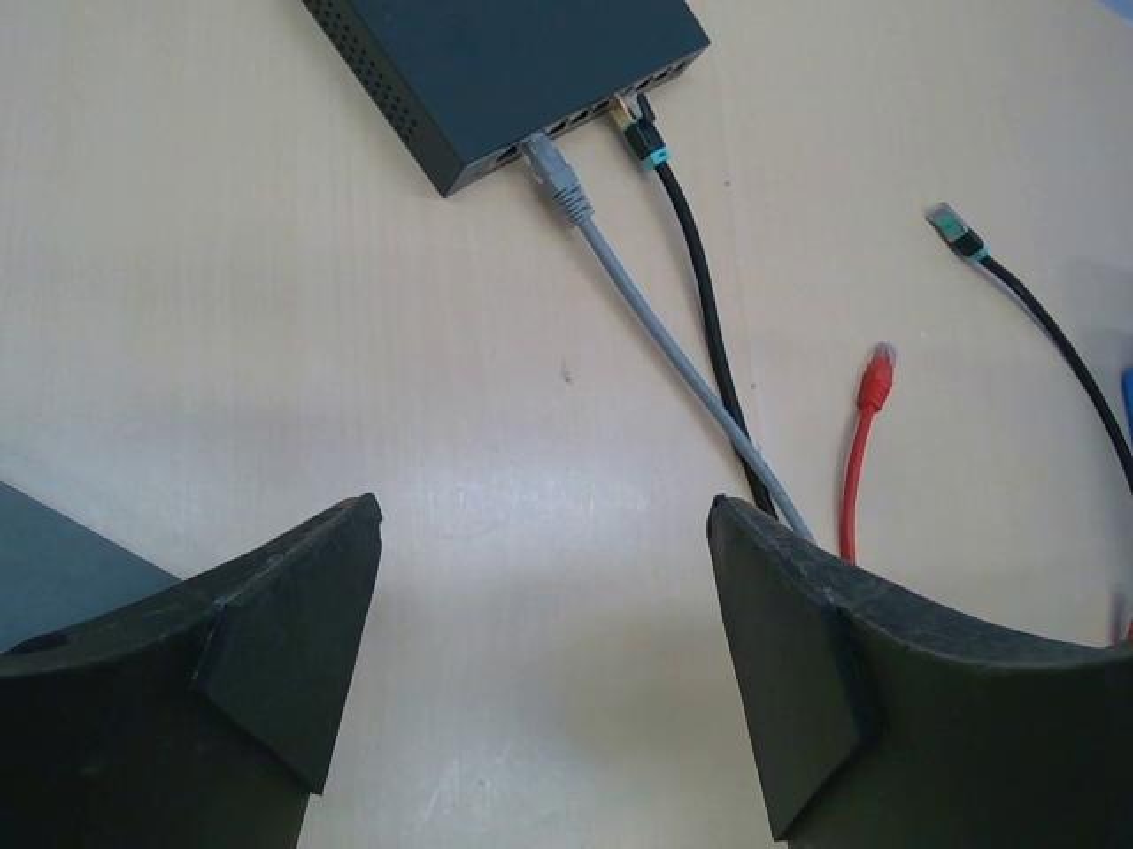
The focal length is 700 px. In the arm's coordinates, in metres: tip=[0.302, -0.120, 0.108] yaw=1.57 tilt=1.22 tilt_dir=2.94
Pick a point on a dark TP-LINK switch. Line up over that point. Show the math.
Dark TP-LINK switch: at (466, 75)
Where the gripper would land: (417, 556)
Gap right in the image ≈ -0.001 m
Gap up in the image ≈ 0.171 m
Image right, in the arm's axes = (cos(yaw), sin(yaw)) = (cos(1.57), sin(1.57)) = (0.001, 1.000)
Image up, in the arm's axes = (-sin(yaw), cos(yaw)) = (-1.000, 0.001)
Move = gap right · image right + gap up · image up = -0.001 · (0.001, 1.000) + 0.171 · (-1.000, 0.001) = (-0.171, -0.001) m
New position = tip + move = (0.302, -0.120) + (-0.171, -0.001) = (0.131, -0.121) m
Distance to move = √((-0.171)² + (-0.001)²) = 0.171 m
Lined up to begin with (within 0.02 m)? 0.171 ≥ 0.02, so no
